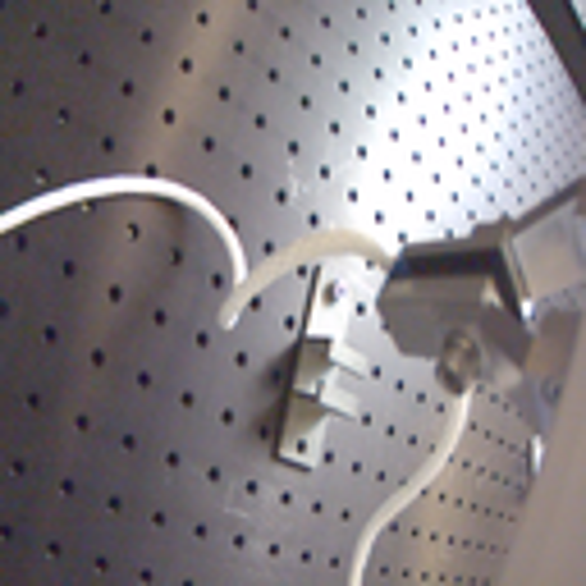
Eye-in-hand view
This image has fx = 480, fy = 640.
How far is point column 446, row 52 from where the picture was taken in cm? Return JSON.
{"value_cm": 37.3}
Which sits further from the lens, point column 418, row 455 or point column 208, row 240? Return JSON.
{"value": "point column 418, row 455"}
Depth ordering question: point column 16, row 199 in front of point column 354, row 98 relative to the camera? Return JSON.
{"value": true}
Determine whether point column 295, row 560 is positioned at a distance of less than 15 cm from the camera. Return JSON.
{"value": false}
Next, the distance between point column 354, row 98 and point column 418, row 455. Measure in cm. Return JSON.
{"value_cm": 19.8}
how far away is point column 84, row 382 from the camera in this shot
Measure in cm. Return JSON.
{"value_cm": 21.0}
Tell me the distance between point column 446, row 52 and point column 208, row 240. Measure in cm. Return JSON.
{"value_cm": 25.1}
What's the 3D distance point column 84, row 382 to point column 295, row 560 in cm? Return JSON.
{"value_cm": 15.0}
